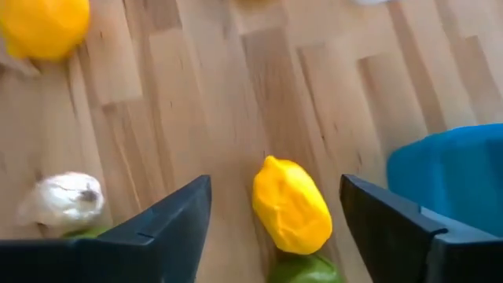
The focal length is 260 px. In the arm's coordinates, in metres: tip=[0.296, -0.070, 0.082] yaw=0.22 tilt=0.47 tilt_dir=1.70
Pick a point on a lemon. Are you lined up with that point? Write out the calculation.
Lemon: pixel (291, 206)
Going straight down, the gripper lands at: (268, 180)
Error right in the image ~ 0.014 m
Error up in the image ~ -0.016 m
Image right, in the arm's axes = (cos(yaw), sin(yaw)) = (cos(0.22), sin(0.22)) = (0.976, 0.218)
Image up, in the arm's axes = (-sin(yaw), cos(yaw)) = (-0.218, 0.976)
Move = error right * image right + error up * image up = 0.014 * (0.976, 0.218) + (-0.016) * (-0.218, 0.976) = (0.017, -0.013) m
Goal = tip + move = (0.296, -0.070) + (0.017, -0.013) = (0.313, -0.083) m
Distance to move = sqrt(0.017**2 + (-0.013)**2) = 0.021 m
Lined up (within 0.02 m)? 0.021 >= 0.02, so no
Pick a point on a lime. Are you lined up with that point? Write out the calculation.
Lime: pixel (306, 270)
Going straight down, the gripper lands at: (268, 180)
Error right in the image ~ 0.026 m
Error up in the image ~ -0.060 m
Image right, in the arm's axes = (cos(yaw), sin(yaw)) = (cos(0.22), sin(0.22)) = (0.976, 0.218)
Image up, in the arm's axes = (-sin(yaw), cos(yaw)) = (-0.218, 0.976)
Move = error right * image right + error up * image up = 0.026 * (0.976, 0.218) + (-0.060) * (-0.218, 0.976) = (0.038, -0.053) m
Goal = tip + move = (0.296, -0.070) + (0.038, -0.053) = (0.334, -0.123) m
Distance to move = sqrt(0.038**2 + (-0.053)**2) = 0.065 m
Lined up (within 0.02 m)? 0.065 >= 0.02, so no
